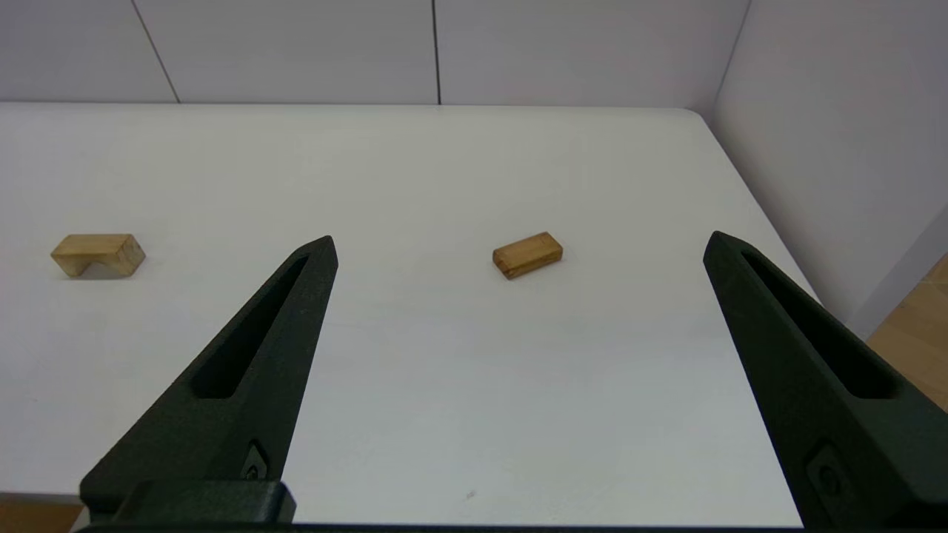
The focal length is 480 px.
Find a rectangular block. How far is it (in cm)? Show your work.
Location: (527, 254)
Opposite edges: (495, 267), (559, 244)
Span in the image = sqrt((559 - 495)^2 + (267 - 244)^2) = 68 px
Real span: about 6.4 cm
Depth = focal length * real span / span in the image = 480 * 6.4 / 68 = 45.2 cm
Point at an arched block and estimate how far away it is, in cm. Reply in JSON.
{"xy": [97, 254], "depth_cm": 42.2}
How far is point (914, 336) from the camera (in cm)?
45.9
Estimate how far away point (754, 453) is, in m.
0.313
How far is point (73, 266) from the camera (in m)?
0.433
